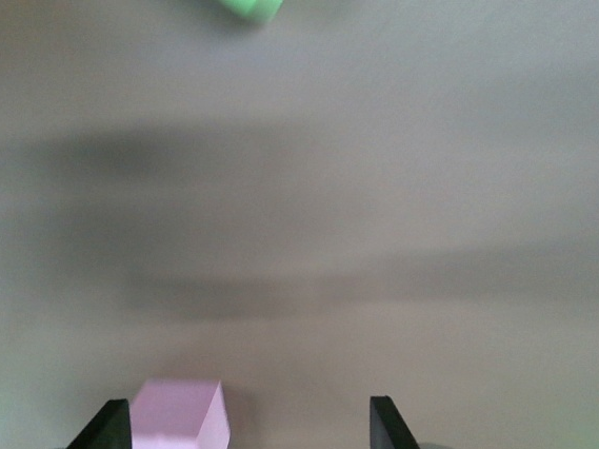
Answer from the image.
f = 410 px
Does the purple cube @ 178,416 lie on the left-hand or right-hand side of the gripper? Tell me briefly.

Going by the photo, left.

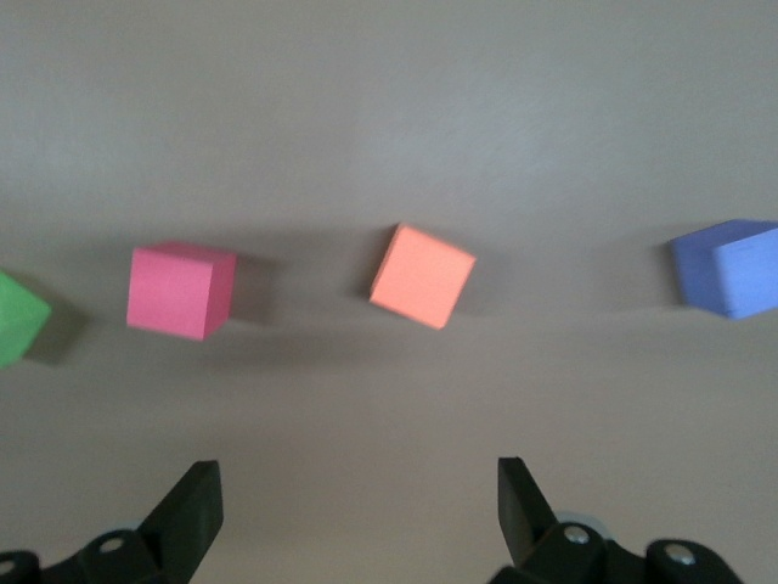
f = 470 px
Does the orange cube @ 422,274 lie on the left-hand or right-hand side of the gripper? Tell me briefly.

Going by the photo, right.

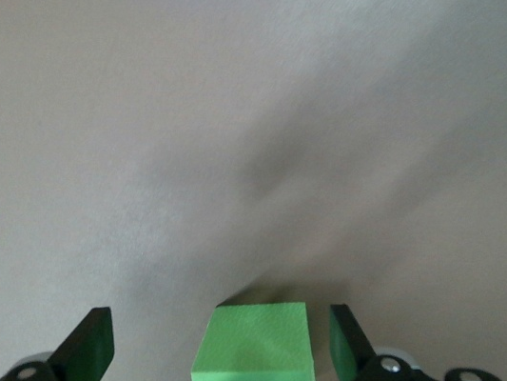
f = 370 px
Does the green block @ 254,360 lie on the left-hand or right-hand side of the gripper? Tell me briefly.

Going by the photo, right.

